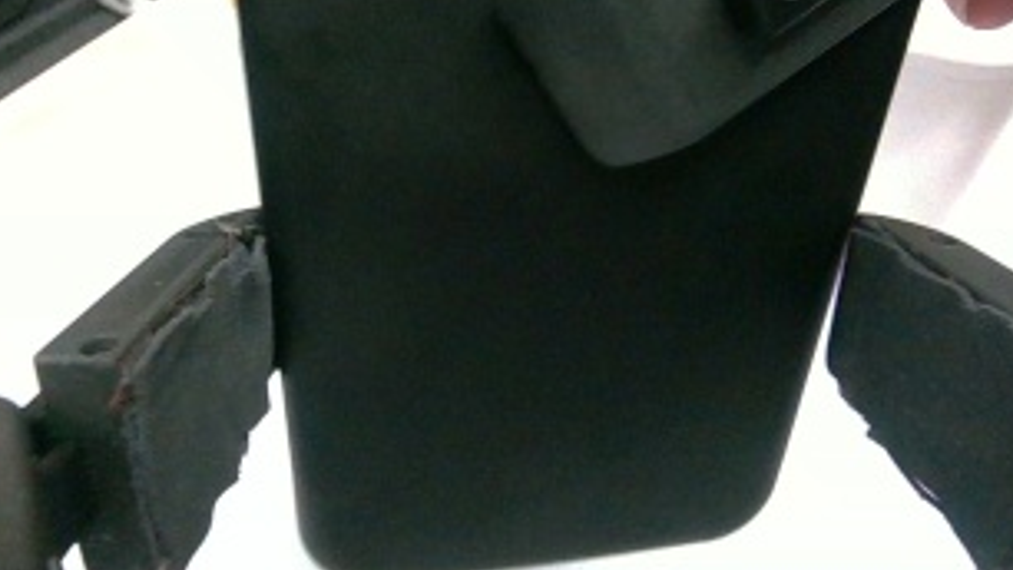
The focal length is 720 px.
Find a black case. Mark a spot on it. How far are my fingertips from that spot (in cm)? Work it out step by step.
Where the fingertips would meet: pixel (555, 270), depth: about 11.2 cm
Black case: pixel (551, 309), depth: about 8.8 cm
Ahead = object depth - fingertip depth = 8.8 - 11.2 = -2.4 cm
Right of the fingertips: about -0.3 cm
Down from the fingertips: about 0.3 cm
Distance = sqrt(ahead^2 + right^2 + down^2) = sqrt((-2.4)^2 + (-0.3)^2 + 0.3^2) = 2.4 cm
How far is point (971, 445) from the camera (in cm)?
7.2
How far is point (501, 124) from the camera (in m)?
0.081
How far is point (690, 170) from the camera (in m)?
0.082
